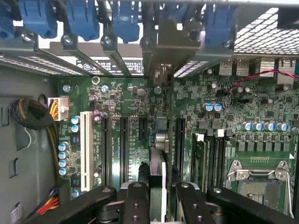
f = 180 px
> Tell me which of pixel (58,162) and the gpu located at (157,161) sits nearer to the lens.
That's the gpu located at (157,161).
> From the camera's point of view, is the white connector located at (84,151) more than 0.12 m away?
Yes.
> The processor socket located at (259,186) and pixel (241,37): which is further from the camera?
The processor socket located at (259,186) is the more distant one.
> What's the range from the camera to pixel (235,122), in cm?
20.8 cm from the camera.
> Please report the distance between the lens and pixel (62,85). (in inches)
That's 7.9 in.
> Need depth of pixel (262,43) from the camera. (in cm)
Maybe 13.7 cm.
